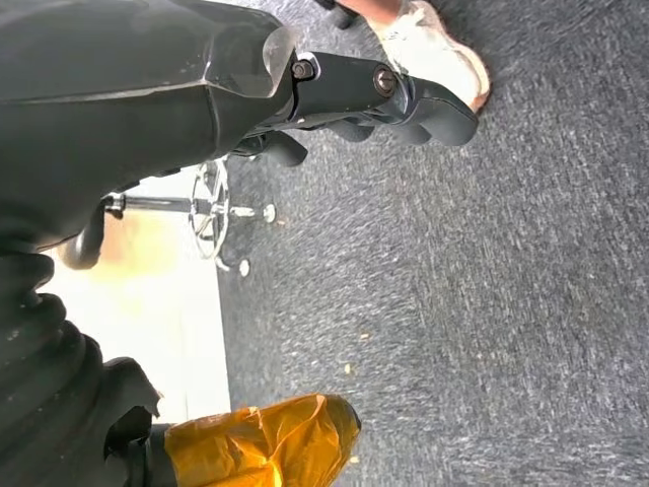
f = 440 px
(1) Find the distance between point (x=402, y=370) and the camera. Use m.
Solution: 0.789 m
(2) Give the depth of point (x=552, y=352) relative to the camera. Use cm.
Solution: 57.0 cm
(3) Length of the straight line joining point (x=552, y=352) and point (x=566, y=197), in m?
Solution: 0.211 m
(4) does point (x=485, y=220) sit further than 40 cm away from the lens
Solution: Yes
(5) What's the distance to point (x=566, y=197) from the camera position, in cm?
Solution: 56.2 cm
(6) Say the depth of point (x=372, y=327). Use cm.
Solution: 85.7 cm
